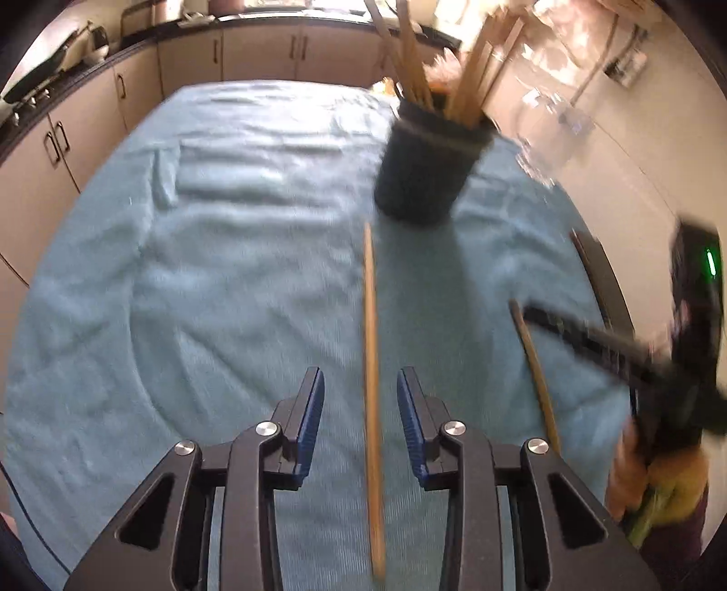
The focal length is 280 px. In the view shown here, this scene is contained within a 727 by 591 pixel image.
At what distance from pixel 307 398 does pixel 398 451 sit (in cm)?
8.4

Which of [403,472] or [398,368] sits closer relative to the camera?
[403,472]

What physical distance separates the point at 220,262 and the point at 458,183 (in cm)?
18.6

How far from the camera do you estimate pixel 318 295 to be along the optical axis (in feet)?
0.597

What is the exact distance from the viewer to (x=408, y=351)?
0.178 meters

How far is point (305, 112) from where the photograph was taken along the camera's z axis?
11.76 inches

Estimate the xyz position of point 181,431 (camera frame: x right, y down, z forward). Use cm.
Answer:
(-10.1, 7.2, 12.1)

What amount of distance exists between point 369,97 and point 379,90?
33.8 centimetres

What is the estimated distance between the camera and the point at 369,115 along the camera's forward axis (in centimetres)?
32.9

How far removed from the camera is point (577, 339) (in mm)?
128

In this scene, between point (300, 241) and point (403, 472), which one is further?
point (300, 241)

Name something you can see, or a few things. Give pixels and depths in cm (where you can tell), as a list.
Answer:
- dark holder (427,168): 18.1 cm
- glass pitcher (550,123)
- wooden stick (372,386): 16.1 cm
- blue cloth (227,254): 18.0 cm
- black case (600,277): 27.7 cm

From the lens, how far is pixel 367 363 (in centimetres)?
16.7

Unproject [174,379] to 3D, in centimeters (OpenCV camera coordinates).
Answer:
(-11.0, 4.5, 13.3)

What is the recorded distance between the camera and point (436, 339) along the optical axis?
0.612ft

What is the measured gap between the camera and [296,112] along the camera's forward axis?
0.972ft

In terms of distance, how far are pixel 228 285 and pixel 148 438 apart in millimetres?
113

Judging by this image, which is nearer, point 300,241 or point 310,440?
point 310,440
